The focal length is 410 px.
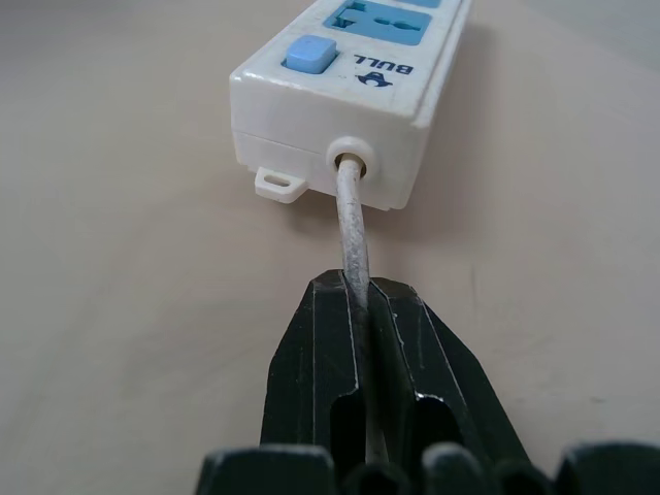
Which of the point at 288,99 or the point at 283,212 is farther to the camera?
the point at 283,212

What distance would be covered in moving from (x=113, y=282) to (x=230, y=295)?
0.039 meters

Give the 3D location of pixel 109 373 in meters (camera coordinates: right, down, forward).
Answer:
(-0.062, 0.037, 0.117)

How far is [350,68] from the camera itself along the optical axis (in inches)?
4.82

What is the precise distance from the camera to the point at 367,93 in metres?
0.114

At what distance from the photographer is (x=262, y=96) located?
116 millimetres

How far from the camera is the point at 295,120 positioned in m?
0.117

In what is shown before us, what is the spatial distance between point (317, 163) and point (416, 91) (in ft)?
0.116

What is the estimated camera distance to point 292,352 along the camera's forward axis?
66 mm

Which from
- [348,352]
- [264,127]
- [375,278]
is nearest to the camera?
[348,352]

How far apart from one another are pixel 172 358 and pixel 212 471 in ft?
0.250

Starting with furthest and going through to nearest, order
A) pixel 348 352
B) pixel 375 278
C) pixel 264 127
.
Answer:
pixel 264 127 → pixel 375 278 → pixel 348 352

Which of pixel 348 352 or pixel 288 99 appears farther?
pixel 288 99

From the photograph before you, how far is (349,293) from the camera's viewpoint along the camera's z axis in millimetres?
83

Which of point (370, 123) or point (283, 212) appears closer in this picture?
point (370, 123)

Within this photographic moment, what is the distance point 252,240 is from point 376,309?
8.1cm

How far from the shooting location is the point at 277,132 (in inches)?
4.76

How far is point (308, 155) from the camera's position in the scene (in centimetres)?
12.2

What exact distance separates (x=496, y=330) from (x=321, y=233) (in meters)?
0.070

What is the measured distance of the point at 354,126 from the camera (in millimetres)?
114

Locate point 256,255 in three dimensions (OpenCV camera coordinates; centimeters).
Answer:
(-2.4, 0.3, 14.5)

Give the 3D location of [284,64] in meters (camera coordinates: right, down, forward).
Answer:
(-0.012, -0.055, 0.122)

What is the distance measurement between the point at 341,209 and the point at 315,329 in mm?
45
